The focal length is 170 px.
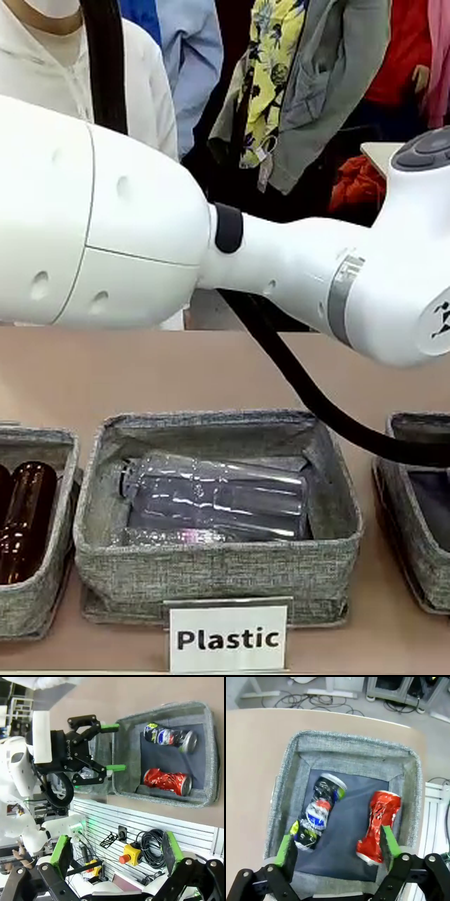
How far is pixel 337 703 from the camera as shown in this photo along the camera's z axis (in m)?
1.358

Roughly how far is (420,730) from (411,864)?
153.7 cm

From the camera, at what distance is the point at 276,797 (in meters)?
0.243

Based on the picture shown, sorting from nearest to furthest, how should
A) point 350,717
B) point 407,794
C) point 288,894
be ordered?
point 288,894, point 407,794, point 350,717

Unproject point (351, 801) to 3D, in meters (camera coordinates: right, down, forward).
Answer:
(0.026, 0.024, 0.320)

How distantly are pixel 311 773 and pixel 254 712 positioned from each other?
0.237 m

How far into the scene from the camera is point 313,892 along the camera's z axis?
270 mm

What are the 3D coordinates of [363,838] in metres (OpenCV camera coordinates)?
(0.044, 0.085, 0.279)

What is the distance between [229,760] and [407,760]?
38.7 cm

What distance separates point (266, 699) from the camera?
4.475 ft

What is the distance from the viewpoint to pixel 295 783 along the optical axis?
0.316 metres

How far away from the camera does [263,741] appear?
35.1 centimetres

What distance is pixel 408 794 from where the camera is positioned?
0.940 ft

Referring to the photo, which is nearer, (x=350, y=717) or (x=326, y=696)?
(x=350, y=717)

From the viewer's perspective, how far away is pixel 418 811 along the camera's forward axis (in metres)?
0.240

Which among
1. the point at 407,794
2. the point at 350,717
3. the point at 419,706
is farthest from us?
the point at 419,706

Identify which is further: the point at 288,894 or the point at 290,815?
the point at 290,815

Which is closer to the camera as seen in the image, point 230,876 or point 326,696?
point 230,876

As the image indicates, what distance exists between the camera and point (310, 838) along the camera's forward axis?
0.264m

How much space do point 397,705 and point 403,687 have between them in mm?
230

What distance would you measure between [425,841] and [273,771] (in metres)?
0.457

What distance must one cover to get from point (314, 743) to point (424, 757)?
248 mm

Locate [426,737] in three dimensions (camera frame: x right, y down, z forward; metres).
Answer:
(0.797, -0.460, 1.322)
